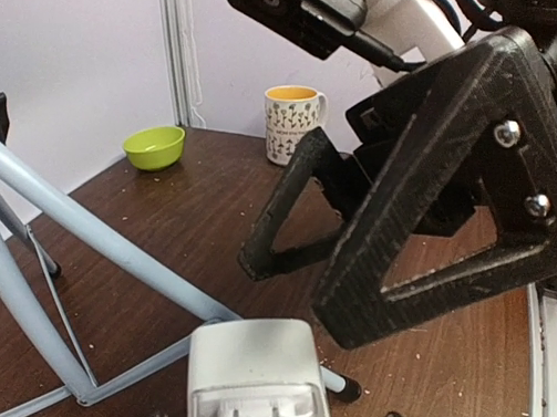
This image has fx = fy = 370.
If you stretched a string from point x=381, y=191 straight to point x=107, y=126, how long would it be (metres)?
0.697 m
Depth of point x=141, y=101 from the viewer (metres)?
0.729 m
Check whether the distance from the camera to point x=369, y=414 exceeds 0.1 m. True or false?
true
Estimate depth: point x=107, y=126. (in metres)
0.662 m
